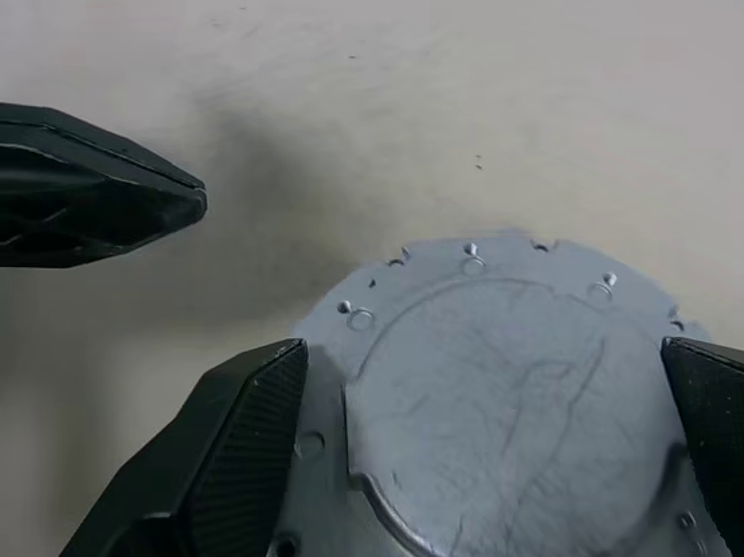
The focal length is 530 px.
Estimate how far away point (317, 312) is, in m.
0.107
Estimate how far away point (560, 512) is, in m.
0.082
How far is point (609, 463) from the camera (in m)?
0.086
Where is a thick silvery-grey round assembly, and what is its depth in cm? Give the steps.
Position in the image: (493, 471)
Edges: (298, 428), (681, 428)
Size in pixels = 681 - 298 = 383 px
True size ≈ 6.6 cm
Depth = focal length × true size / size in pixels = 530 × 6.6 / 383 = 9.1 cm
